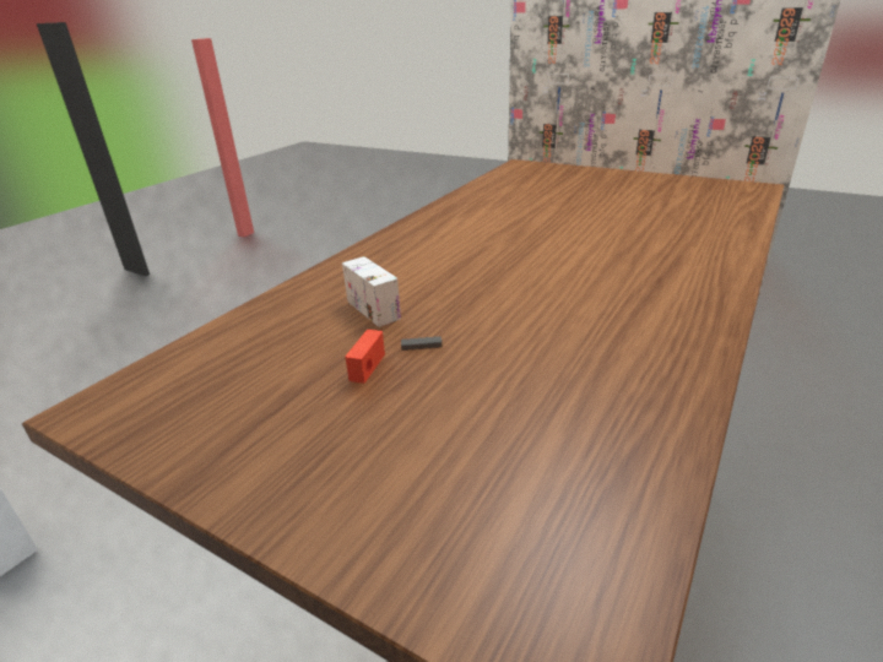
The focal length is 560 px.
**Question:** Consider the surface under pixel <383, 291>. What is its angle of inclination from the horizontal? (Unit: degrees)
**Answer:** approximately 90°

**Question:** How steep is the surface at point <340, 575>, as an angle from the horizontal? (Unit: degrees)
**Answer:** approximately 0°

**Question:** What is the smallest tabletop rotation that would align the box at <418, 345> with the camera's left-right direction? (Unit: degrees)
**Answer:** approximately 5°

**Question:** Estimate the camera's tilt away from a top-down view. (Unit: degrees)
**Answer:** approximately 60°

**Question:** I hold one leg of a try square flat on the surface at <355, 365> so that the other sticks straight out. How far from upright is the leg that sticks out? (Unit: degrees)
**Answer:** approximately 89°

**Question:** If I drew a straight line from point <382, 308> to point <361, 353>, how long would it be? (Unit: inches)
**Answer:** approximately 5 inches

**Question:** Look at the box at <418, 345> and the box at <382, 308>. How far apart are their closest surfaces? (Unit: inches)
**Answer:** approximately 2 inches

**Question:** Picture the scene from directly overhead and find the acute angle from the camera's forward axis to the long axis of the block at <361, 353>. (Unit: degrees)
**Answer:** approximately 18°

